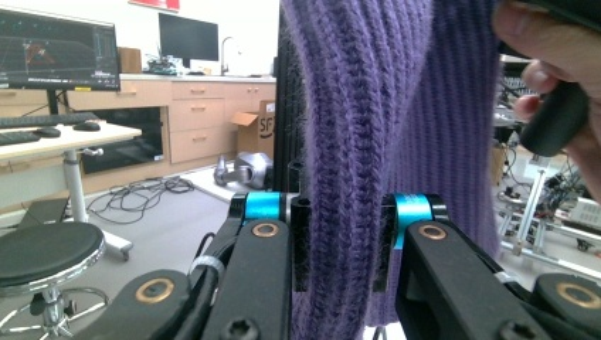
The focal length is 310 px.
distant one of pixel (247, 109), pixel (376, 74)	pixel (247, 109)
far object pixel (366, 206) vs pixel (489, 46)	pixel (489, 46)
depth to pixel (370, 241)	7.9 cm
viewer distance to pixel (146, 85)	228.1 cm
